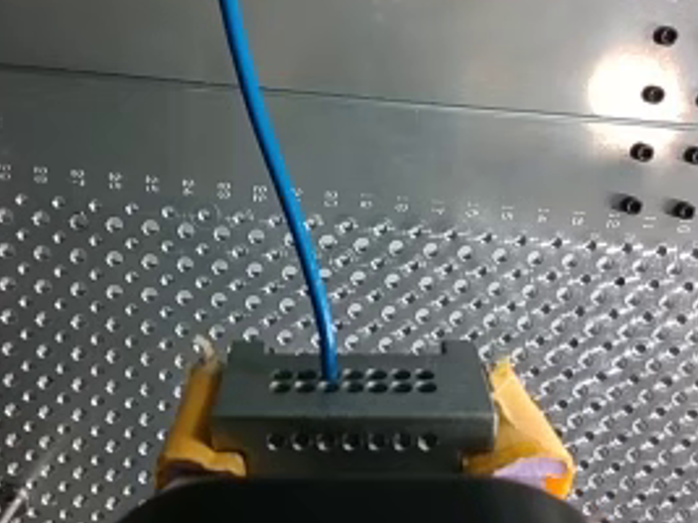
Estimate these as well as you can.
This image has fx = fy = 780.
Q1. I need to know: is point (x=218, y=291) over 0.3 m from the camera? (yes/no)
A1. yes

Q2. Taking 0.26 m as the threshold, is point (x=262, y=249) beyond it from the camera? (yes/no)
A2. yes

Q3. So how far is point (x=262, y=249) from point (x=218, y=291)?
A3. around 0.036 m

Q4. Please determine how far apart point (x=6, y=451) and point (x=19, y=163) are.
A4. around 0.179 m

